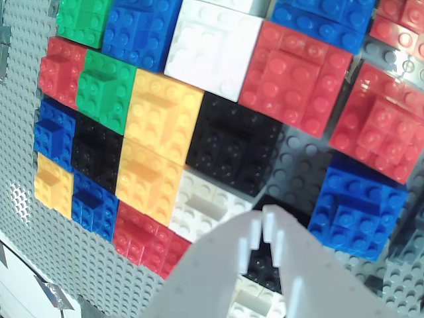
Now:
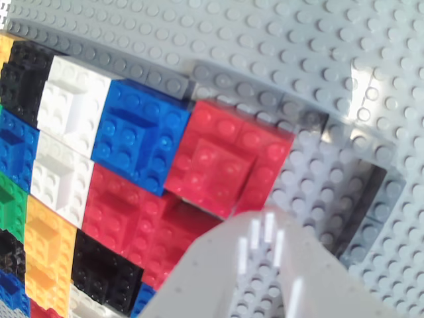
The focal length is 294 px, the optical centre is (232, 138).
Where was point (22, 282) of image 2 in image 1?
[109, 190]
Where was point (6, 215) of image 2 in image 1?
[104, 98]
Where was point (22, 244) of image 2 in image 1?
[119, 135]
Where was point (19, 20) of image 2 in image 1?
out of view
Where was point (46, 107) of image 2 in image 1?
out of view
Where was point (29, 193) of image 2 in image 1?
[138, 67]
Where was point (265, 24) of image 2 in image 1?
out of view
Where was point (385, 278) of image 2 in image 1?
out of view
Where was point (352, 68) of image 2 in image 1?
out of view
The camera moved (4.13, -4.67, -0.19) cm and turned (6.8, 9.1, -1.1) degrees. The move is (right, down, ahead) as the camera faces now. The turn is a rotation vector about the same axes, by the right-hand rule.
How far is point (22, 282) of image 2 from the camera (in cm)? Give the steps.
Match in image 1: (109, 190)
Lens distortion: too large to triangulate
Estimated depth ≈ 13.5 cm
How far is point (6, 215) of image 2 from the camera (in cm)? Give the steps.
Match in image 1: (104, 98)
Lens distortion: too large to triangulate
Estimated depth ≈ 12.2 cm
